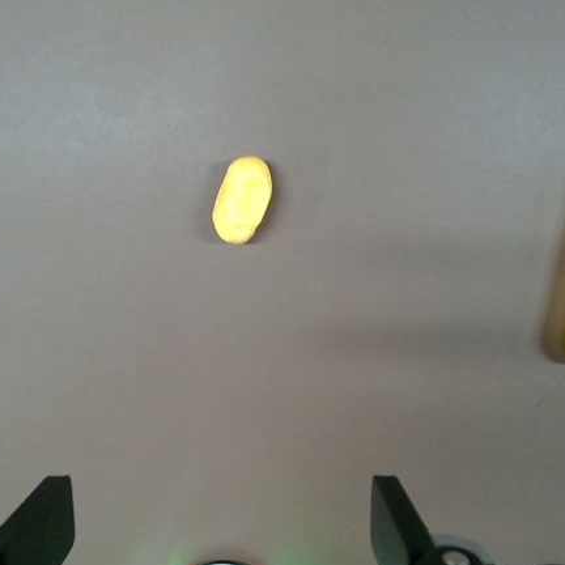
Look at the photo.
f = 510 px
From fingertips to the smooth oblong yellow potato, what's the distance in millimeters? My estimate: 405 mm.
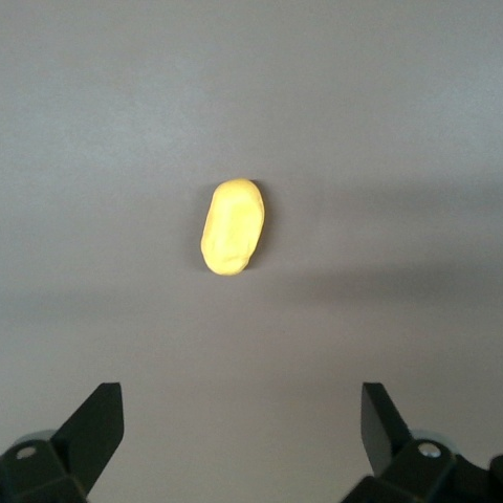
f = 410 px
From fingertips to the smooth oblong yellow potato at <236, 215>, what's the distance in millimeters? My estimate: 225 mm.
